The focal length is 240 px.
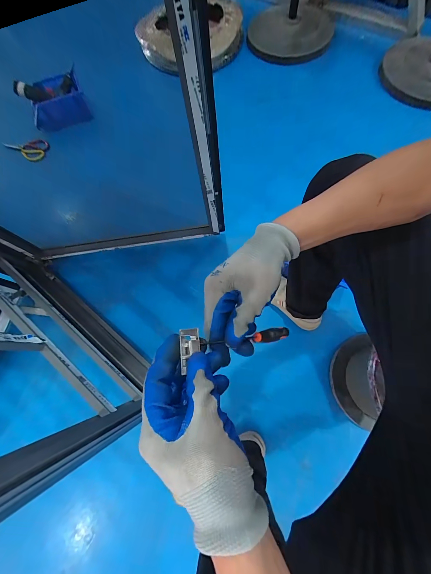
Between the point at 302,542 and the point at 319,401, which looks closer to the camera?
the point at 302,542

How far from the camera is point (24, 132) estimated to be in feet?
3.249

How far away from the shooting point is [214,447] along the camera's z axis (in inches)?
7.17

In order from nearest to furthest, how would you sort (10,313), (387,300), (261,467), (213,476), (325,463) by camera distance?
(213,476) < (387,300) < (10,313) < (261,467) < (325,463)

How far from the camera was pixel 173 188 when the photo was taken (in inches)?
49.48

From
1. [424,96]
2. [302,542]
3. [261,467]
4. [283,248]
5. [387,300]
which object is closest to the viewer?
[283,248]

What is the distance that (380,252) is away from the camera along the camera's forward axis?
0.335m

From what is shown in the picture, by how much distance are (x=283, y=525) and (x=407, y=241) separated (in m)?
0.653

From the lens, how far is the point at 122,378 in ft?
1.923

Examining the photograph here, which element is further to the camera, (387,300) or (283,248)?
(387,300)

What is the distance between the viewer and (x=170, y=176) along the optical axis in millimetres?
1189

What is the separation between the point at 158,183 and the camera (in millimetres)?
1241

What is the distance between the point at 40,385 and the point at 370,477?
895 millimetres

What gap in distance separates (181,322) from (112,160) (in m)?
0.952

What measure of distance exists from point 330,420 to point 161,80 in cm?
141.8

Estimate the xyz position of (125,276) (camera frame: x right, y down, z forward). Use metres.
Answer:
(-0.315, -0.038, 0.839)

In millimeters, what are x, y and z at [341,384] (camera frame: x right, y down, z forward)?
(356, 276, 676)

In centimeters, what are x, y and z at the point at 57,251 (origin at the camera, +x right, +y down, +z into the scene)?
(-54.3, -12.2, 82.5)

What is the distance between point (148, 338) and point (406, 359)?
2.133 ft

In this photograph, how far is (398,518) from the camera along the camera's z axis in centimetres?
28.9

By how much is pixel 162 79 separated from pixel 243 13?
471mm

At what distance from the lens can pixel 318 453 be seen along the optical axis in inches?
25.27

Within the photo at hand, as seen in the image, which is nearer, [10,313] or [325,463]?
[10,313]
